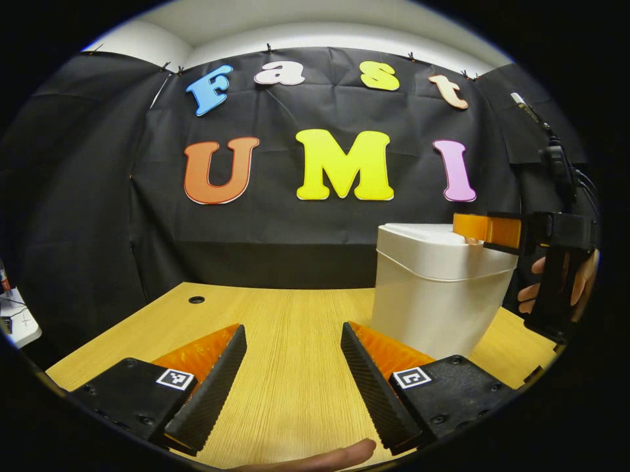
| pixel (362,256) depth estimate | 0.634 m |
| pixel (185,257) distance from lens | 0.612 m |
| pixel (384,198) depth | 0.643 m |
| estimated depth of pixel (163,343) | 0.284 m |
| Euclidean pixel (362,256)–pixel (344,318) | 0.237 m |
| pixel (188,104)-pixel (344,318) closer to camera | pixel (344,318) |
